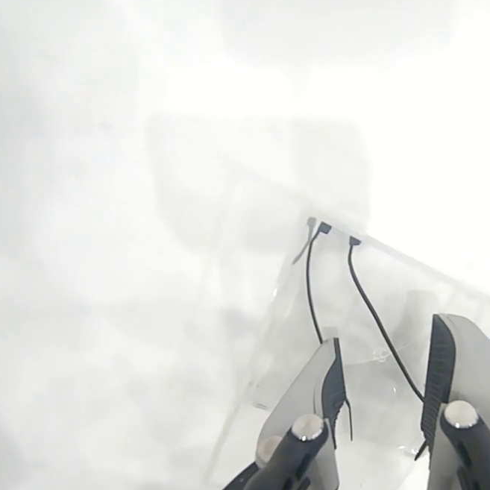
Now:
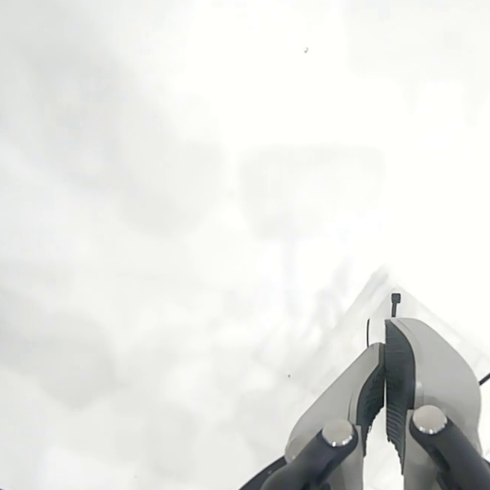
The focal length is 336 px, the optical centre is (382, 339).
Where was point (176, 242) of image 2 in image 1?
[19, 252]
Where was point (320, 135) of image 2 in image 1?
[168, 19]
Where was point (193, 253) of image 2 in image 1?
[50, 262]
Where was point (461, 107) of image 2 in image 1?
out of view
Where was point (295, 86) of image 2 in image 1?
out of view
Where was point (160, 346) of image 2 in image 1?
[60, 404]
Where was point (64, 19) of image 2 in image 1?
out of view
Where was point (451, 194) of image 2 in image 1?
[399, 71]
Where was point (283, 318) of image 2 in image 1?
[213, 325]
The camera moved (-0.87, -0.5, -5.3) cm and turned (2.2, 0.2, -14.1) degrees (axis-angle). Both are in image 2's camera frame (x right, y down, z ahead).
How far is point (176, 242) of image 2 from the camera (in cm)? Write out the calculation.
Match in image 1: (19, 252)
Lens distortion: small
Without the rotation = (19, 252) rotated by (-2.2, -0.2, 14.1) degrees = (52, 181)
Shift in x = 52 - 176 = -124 px
Pixels from centre = 52 - 382 = -330 px
Depth = (focal length * move right - pixels from centre * move ahead) / shift = (336 * (-0.87) - (-330) * (-5.3)) / (-124) = (-292.32 - 1749) / (-124) = -2041.32 / (-124) = 16.5 cm
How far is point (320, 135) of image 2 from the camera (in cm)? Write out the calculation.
Match in image 1: (168, 19)
Lens distortion: small
Without the rotation = (168, 19) rotated by (-2.2, -0.2, 14.1) degrees = (254, 2)
Shift in y = 2 - 135 = -133 px
Pixels from centre = 2 - 339 = -337 px
Depth = (focal length * move down - pixels from centre * move ahead) / shift = (336 * (-0.5) - (-337) * (-5.3)) / (-133) = (-168 - 1786.1) / (-133) = -1954.1 / (-133) = 14.7 cm
